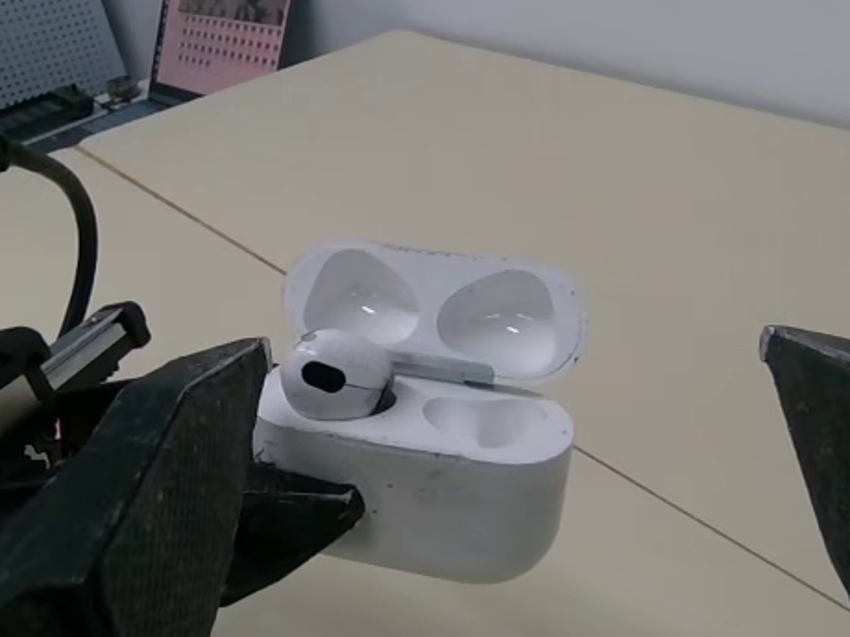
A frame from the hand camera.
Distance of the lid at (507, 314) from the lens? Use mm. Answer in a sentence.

The lid at (507, 314) has a depth from the camera of 129 millimetres.

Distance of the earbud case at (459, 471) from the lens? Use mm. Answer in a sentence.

The earbud case at (459, 471) has a depth from the camera of 112 millimetres.

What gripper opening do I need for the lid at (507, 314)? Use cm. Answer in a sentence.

From the image, the width of the lid at (507, 314) is estimated at 2 centimetres.

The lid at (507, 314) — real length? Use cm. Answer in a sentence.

At full length, the lid at (507, 314) measures close to 5 centimetres.

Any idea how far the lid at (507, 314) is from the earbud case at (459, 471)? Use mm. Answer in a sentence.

The actual distance between the lid at (507, 314) and the earbud case at (459, 471) is close to 31 millimetres.

